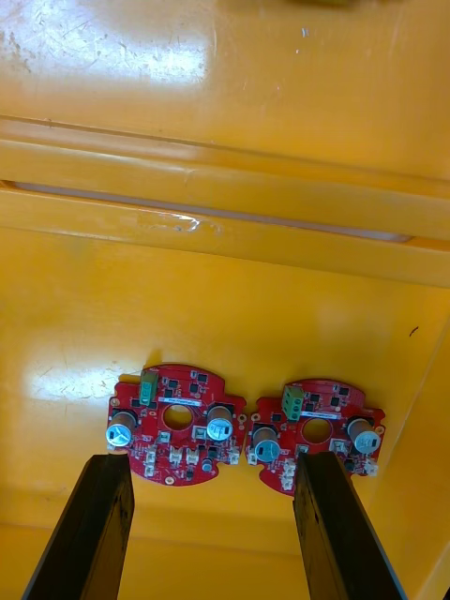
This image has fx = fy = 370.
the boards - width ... 9.0 cm
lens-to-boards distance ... 24.8 cm
